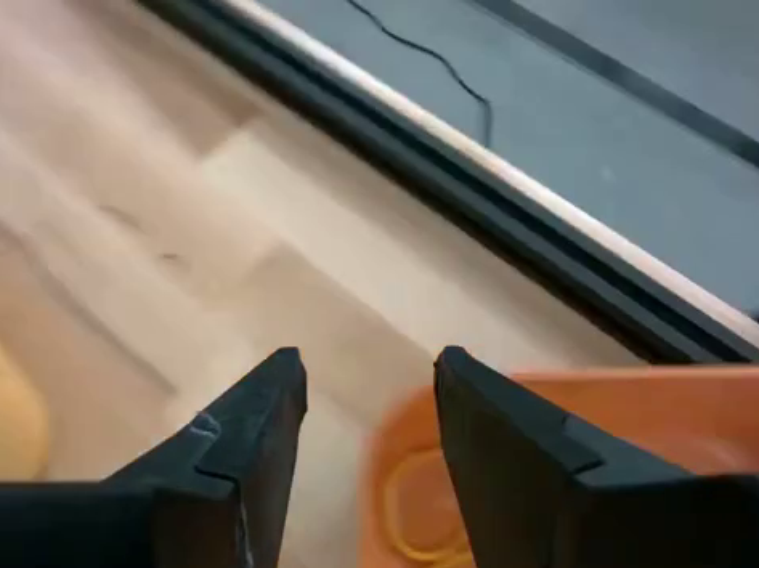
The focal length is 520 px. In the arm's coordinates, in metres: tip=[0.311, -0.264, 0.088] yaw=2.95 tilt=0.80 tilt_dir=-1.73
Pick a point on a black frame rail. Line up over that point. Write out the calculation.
Black frame rail: pixel (459, 161)
Spot straight below the gripper: (365, 440)
Error right in the picture ≈ 0.041 m
Error up in the picture ≈ 0.107 m
Picture right, in the arm's axes = (cos(yaw), sin(yaw)) = (cos(2.95), sin(2.95)) = (-0.982, 0.190)
Picture up, in the arm's axes = (-sin(yaw), cos(yaw)) = (-0.190, -0.982)
Move = error right × picture right + error up × picture up = 0.041 × (-0.982, 0.190) + 0.107 × (-0.190, -0.982) = (-0.061, -0.097) m
New position = tip + move = (0.311, -0.264) + (-0.061, -0.097) = (0.250, -0.361) m
Length of the move = √((-0.061)² + (-0.097)²) = 0.115 m
Lined up already (within 0.02 m)? 0.115 ≥ 0.02, so no
